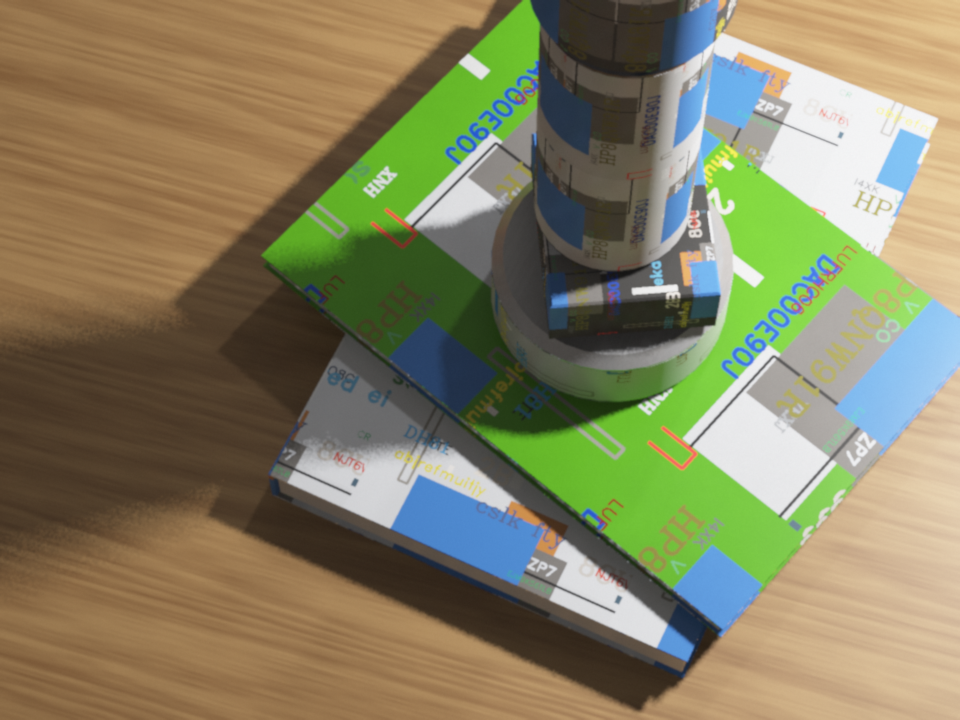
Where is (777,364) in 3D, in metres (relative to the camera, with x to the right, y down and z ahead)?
(0.106, 0.002, 0.908)

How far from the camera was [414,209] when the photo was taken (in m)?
0.935

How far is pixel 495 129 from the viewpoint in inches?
37.36

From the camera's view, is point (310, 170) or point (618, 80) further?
point (310, 170)

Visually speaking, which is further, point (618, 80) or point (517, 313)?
point (517, 313)

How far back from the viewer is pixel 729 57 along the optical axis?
97.2cm

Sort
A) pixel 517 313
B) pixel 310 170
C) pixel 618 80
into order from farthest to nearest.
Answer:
pixel 310 170 → pixel 517 313 → pixel 618 80

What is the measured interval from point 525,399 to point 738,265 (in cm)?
9.4

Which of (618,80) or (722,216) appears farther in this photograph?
(722,216)

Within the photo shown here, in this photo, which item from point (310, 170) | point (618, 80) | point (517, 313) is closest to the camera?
point (618, 80)

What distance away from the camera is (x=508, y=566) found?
0.886 meters

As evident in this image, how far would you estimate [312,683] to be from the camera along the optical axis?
89.0 cm

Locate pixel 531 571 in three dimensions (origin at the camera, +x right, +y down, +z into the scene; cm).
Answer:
(1.8, 7.4, 88.5)

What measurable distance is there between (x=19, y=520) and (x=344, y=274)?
0.147 meters

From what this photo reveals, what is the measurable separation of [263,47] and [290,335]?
12.6 centimetres

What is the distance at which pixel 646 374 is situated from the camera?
2.887 ft

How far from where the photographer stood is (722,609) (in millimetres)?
870

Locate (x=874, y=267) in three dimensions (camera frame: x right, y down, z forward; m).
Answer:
(0.144, -0.034, 0.924)

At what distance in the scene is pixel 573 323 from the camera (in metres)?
0.863

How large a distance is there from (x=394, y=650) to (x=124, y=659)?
3.74 inches

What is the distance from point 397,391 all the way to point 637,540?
10.4 cm

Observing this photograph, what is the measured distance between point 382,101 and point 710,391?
0.184m

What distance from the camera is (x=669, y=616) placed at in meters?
0.878
